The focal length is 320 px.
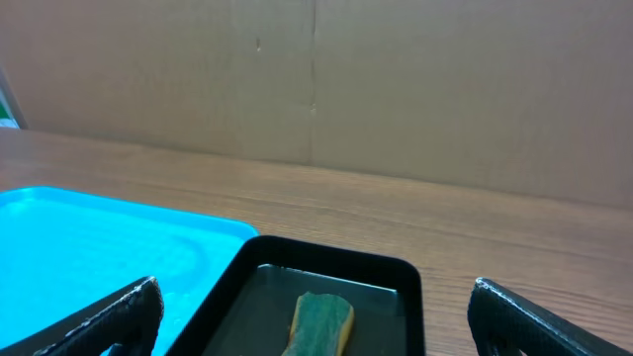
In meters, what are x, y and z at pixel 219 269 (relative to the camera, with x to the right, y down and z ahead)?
(-0.108, 0.106, 0.366)

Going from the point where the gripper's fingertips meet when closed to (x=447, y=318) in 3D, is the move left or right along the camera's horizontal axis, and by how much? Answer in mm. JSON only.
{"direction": "right", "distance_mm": 135}

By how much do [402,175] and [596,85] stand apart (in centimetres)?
32.6

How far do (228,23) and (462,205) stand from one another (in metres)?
0.517

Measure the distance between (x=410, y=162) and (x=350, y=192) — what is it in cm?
14.1

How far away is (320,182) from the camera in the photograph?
0.591 m

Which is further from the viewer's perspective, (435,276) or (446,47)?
(446,47)

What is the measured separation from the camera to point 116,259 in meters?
0.373

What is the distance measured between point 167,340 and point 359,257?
0.644 feet

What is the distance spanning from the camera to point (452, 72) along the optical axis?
1.727 ft

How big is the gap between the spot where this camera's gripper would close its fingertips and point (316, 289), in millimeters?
261

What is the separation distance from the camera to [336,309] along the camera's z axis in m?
0.282

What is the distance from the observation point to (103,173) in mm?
582

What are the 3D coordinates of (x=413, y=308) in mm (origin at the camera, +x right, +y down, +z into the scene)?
(95, 125, 303)

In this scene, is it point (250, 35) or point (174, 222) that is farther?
point (250, 35)

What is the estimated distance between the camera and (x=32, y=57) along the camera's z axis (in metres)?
0.710

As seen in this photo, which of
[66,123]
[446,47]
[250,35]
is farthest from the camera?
[66,123]

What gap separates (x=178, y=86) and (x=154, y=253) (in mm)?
395

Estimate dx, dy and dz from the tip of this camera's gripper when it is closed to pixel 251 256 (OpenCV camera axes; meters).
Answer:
(-0.069, 0.055, 0.265)

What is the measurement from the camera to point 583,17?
0.457 meters

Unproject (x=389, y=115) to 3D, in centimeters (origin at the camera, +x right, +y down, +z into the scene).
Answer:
(13.7, -11.1, 58.1)

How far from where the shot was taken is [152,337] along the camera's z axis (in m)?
0.091

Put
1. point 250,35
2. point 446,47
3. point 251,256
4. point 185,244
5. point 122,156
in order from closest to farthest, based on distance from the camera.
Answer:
point 251,256 < point 185,244 < point 446,47 < point 250,35 < point 122,156

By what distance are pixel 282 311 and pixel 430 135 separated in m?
0.413

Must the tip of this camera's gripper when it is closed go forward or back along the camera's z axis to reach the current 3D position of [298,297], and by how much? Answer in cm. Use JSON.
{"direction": "forward", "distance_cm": 23.6}

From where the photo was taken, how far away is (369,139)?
0.608 meters
